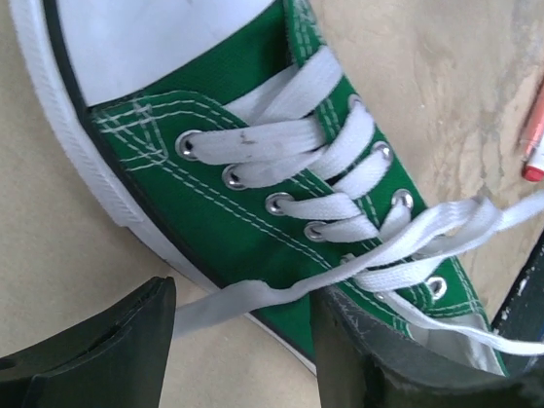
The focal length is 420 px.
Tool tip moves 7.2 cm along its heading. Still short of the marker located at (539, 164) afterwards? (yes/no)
Yes
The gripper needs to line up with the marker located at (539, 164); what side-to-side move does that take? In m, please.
0.194 m right to line up with the marker located at (539, 164).
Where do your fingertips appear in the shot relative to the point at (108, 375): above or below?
In the shot, the fingertips are above the point at (108, 375).
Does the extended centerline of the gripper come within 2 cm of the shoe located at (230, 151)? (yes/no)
No
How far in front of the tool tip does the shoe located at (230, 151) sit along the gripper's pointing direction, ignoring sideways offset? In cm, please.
1.0 cm ahead.
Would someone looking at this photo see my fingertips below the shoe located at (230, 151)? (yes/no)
Yes.
